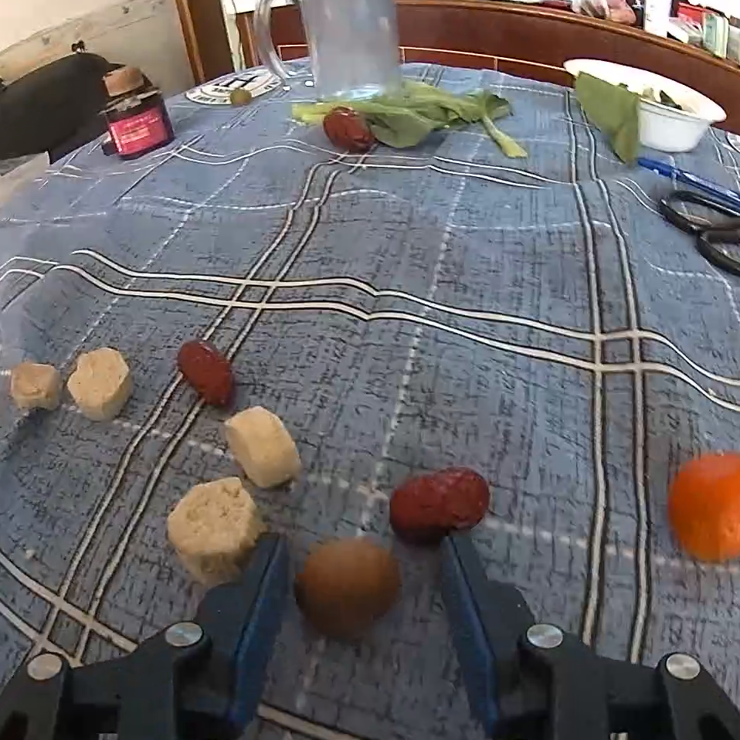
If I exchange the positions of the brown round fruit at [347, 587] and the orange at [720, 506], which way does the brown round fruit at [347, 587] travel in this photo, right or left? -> right
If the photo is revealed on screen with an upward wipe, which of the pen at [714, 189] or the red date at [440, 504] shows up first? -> the red date
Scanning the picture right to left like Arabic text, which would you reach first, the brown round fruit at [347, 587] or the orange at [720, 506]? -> the orange
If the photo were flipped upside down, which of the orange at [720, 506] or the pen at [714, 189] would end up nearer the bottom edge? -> the pen
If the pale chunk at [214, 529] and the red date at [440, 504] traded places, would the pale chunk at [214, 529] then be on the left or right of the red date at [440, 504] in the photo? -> right
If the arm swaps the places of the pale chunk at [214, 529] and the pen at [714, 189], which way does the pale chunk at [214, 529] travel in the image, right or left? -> right
